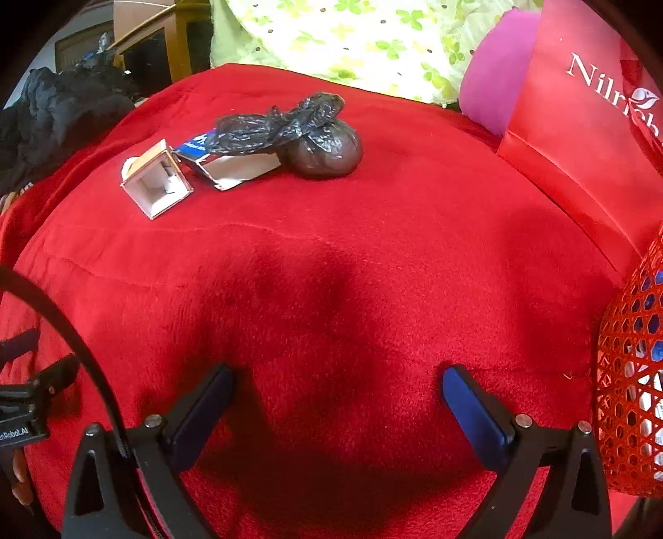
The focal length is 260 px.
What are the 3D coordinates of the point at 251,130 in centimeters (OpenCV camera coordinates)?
(-5.7, -11.0, 14.2)

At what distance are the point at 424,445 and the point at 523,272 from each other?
115 mm

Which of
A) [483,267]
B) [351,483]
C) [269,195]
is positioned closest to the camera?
[351,483]

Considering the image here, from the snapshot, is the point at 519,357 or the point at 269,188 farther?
the point at 269,188

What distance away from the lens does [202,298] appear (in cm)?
11.3

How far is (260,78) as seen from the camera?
405mm

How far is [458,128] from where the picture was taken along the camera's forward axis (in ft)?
0.947

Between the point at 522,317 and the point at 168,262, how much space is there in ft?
0.659

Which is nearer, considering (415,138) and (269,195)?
(269,195)

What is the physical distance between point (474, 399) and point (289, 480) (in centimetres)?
7.1

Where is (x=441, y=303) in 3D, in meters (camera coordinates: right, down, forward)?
(0.049, 0.005, 0.110)

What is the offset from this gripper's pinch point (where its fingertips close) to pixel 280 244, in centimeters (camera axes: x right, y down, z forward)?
(-3.0, -6.2, 0.3)

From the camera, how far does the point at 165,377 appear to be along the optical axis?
0.298 feet

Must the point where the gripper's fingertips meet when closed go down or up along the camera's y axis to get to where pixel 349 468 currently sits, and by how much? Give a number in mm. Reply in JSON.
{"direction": "down", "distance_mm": 27}

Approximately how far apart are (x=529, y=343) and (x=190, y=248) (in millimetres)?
195

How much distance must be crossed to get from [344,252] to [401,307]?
0.041 metres

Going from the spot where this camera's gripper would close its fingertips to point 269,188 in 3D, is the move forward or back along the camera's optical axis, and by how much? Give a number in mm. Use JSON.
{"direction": "forward", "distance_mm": 40}

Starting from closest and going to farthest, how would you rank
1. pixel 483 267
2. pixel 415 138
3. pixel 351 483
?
pixel 351 483 → pixel 483 267 → pixel 415 138

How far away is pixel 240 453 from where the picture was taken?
0.255 feet

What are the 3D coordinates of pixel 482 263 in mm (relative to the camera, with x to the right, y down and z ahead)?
(83, -16, 125)

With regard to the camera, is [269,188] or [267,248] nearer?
[267,248]

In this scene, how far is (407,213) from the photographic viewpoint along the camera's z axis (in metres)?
0.148

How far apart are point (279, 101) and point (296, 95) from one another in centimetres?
5.1

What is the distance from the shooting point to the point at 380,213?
14.7 centimetres

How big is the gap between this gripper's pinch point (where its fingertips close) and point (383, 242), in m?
0.067

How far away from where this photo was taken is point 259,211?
0.152 meters

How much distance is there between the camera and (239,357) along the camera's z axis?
3.90 inches
